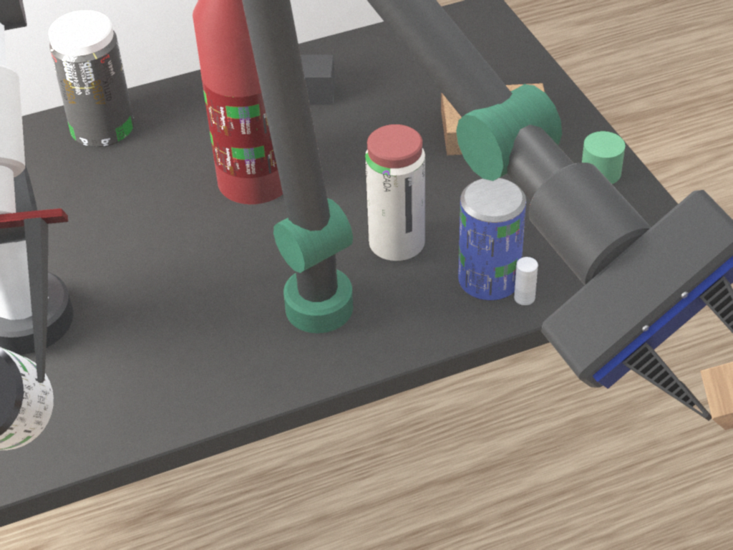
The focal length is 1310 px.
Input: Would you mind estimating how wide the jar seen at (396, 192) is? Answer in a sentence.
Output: The jar seen at (396, 192) is approximately 0.06 meters in width.
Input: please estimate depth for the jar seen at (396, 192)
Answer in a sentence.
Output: Measured from the camera, the jar seen at (396, 192) is 1.35 meters away.
